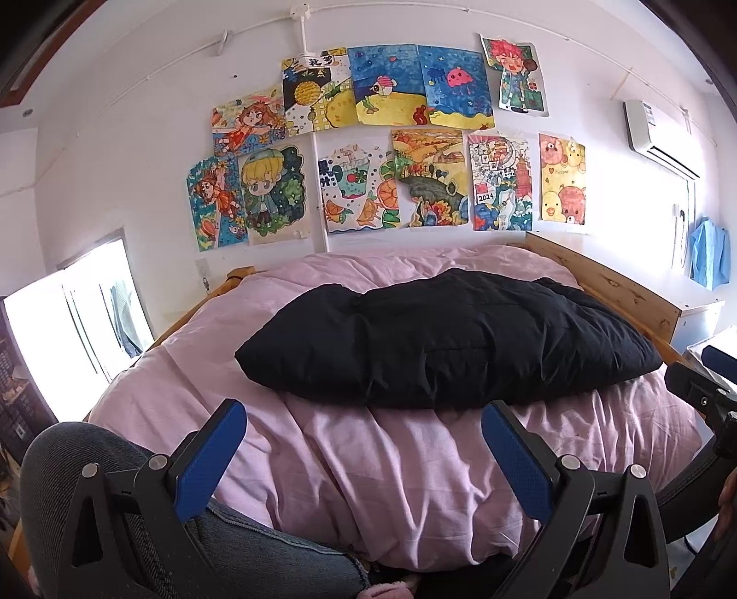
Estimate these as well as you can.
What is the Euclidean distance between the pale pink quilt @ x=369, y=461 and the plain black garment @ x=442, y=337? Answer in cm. about 12.4 cm
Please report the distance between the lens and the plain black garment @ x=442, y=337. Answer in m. about 0.236 m
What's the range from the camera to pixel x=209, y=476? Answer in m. about 0.074 m
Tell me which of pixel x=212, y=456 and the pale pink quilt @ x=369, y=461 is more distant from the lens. the pale pink quilt @ x=369, y=461
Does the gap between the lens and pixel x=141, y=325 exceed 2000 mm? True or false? false
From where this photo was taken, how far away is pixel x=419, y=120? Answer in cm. about 79.7 cm
